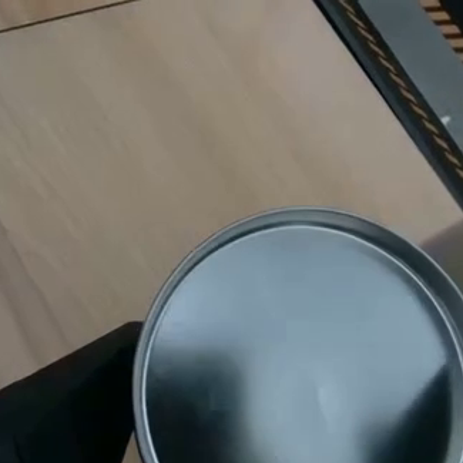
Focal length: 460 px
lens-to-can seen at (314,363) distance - 0.09 metres
